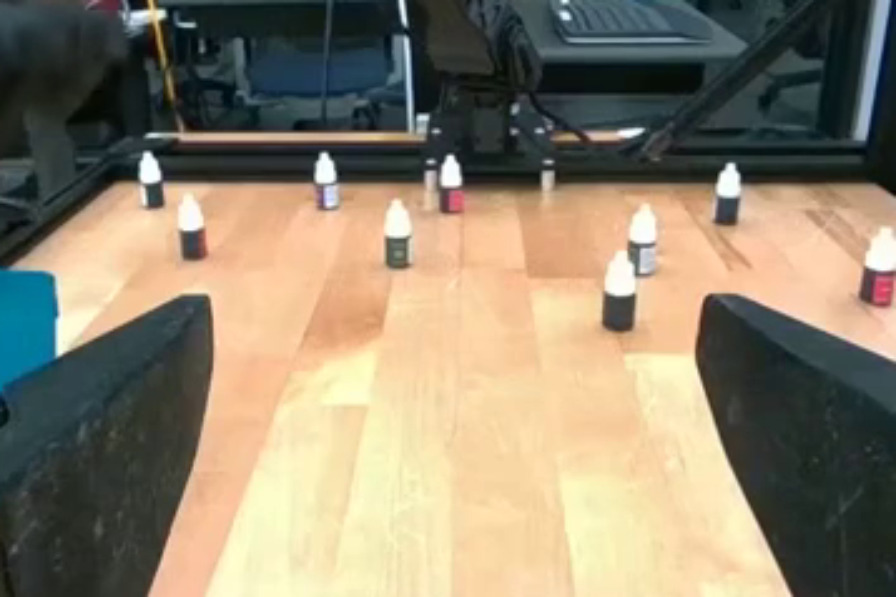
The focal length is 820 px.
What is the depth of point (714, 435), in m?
0.39
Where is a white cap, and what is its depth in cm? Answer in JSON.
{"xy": [643, 227], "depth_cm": 56.4}
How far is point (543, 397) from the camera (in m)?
0.43
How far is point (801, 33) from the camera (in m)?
0.71
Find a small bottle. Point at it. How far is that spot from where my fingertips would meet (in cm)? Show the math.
Where the fingertips would meet: pixel (466, 330), depth ≈ 11.0 cm
Small bottle: pixel (877, 289), depth ≈ 51.1 cm
Ahead = object depth - fingertip depth = 51.1 - 11.0 = 40.1 cm
Right of the fingertips ≈ 29.8 cm
Down from the fingertips ≈ 4.5 cm
Straight-line distance = √(ahead² + right² + down²) = √(40.1² + 29.8² + 4.5²) = 50.2 cm
